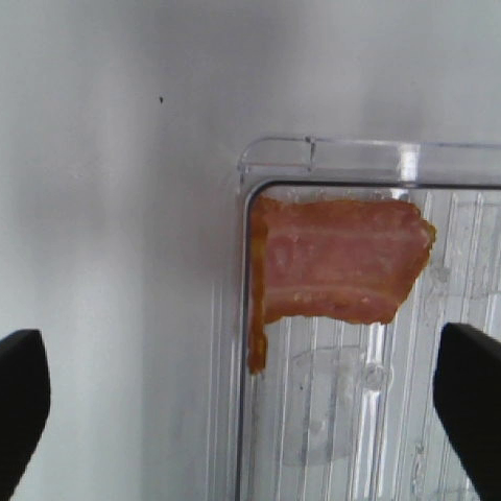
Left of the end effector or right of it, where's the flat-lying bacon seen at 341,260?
right
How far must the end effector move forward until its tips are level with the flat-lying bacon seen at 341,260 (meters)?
0.079 meters
